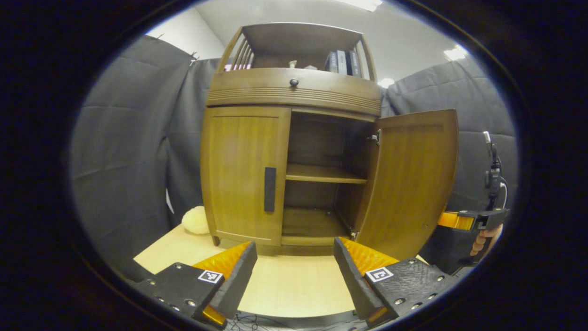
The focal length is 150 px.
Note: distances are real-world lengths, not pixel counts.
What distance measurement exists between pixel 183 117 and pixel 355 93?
1.126m

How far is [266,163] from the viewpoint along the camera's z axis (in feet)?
1.442

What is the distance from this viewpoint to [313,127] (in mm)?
786

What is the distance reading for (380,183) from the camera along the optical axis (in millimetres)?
393

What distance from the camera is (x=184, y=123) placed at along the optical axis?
33.76 inches

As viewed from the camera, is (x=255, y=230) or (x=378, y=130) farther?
(x=255, y=230)

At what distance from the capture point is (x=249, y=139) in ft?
1.394

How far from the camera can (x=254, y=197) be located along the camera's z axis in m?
0.458

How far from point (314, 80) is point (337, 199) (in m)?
0.704

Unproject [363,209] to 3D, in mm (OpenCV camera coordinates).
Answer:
(247, 177, 475)

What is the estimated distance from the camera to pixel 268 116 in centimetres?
41.7

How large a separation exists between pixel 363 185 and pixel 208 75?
1.372 m

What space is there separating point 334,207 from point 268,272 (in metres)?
0.570

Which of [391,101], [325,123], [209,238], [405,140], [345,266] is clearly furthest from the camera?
[391,101]

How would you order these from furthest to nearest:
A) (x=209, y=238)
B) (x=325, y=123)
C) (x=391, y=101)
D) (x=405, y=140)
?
(x=391, y=101)
(x=325, y=123)
(x=209, y=238)
(x=405, y=140)

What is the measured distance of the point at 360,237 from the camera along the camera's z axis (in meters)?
0.453

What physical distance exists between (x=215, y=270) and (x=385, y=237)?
16.58 inches

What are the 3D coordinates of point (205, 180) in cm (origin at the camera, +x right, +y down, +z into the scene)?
(-29.8, 5.7, 44.1)

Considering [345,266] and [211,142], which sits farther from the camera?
[211,142]

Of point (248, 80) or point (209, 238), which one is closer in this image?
point (248, 80)

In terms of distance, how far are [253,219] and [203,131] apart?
1.223 feet

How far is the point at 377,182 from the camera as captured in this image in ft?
1.354

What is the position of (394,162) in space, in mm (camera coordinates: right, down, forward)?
(267, -9, 336)
